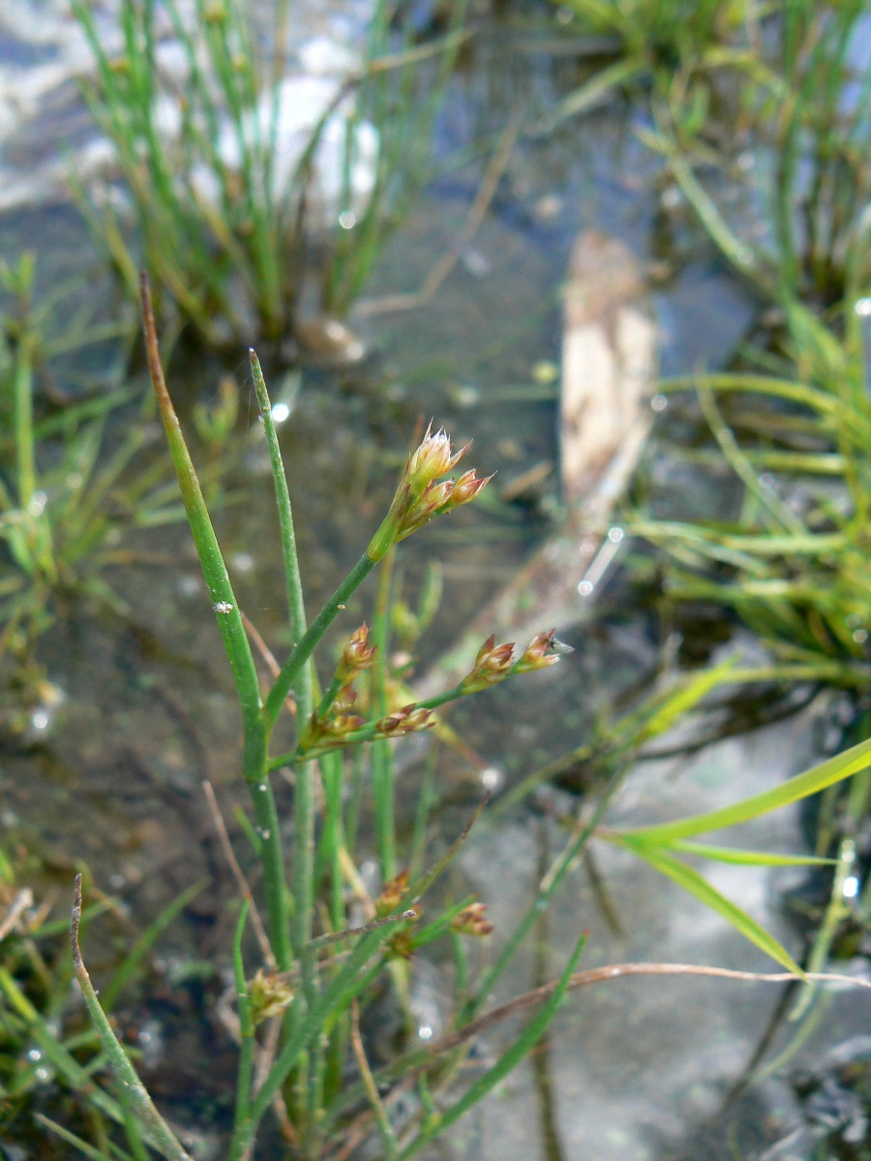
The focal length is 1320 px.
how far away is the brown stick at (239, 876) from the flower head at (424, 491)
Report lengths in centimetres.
I get 5.1 centimeters.
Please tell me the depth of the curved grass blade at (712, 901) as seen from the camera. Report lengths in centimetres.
Depth: 11.0 centimeters.
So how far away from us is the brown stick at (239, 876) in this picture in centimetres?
I'd say 11.5 centimeters.
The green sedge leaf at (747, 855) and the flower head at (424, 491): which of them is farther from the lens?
The more distant is the green sedge leaf.
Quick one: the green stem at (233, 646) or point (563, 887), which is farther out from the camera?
Point (563, 887).
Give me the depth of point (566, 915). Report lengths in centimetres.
Estimated at 15.3 centimeters.
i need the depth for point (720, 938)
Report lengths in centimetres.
It's 15.3 centimeters away.
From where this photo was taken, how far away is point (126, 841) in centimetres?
Somewhere near 15.5 centimeters.
